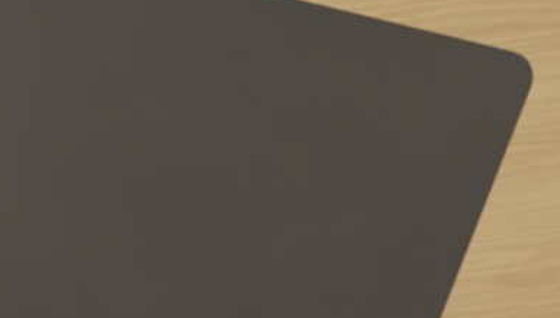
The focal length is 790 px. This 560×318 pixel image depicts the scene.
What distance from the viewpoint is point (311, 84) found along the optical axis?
266 mm

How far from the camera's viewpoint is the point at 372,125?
273 mm

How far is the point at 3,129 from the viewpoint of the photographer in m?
0.26

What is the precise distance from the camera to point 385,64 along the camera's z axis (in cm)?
26.6
